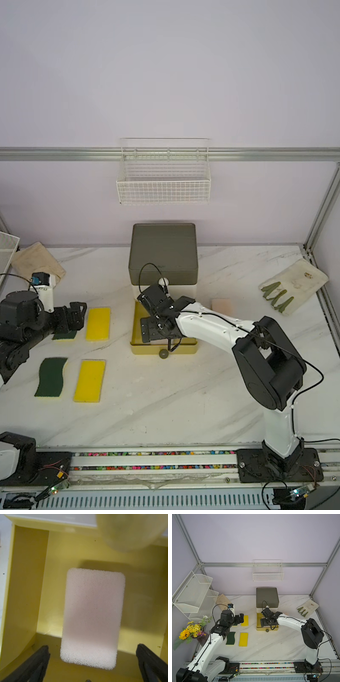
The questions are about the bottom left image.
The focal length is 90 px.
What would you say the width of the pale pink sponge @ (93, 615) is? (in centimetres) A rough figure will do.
7 cm
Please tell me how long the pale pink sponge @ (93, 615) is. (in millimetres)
111 mm
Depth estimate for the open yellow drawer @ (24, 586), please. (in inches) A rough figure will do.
4 in
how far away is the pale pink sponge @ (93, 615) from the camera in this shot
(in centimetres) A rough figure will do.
11 cm
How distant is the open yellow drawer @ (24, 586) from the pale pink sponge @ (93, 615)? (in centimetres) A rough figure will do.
9 cm
